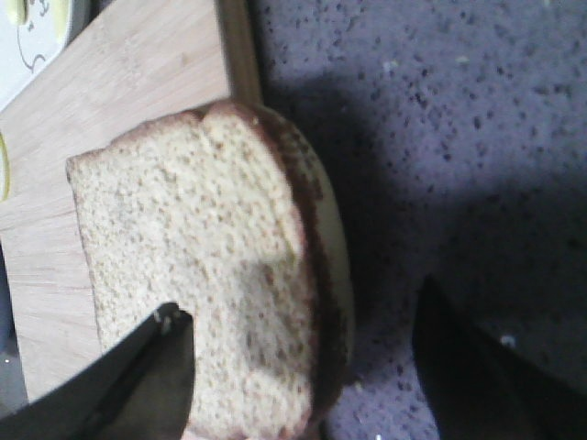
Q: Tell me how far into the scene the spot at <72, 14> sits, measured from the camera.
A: 243 mm
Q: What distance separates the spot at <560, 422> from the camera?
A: 62 mm
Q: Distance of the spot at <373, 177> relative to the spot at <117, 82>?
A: 135 mm
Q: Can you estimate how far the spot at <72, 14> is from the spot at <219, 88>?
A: 138 mm
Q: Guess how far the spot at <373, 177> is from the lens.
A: 140 mm
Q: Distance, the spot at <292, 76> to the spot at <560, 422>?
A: 128 mm
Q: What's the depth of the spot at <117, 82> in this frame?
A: 210 mm
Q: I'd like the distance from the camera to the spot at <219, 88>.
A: 160 mm
